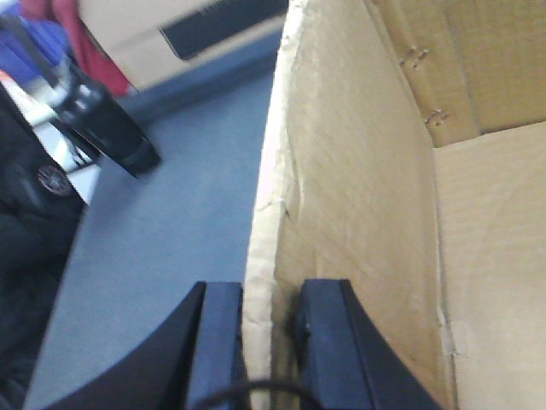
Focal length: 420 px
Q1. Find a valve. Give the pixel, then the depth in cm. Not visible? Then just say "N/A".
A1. N/A

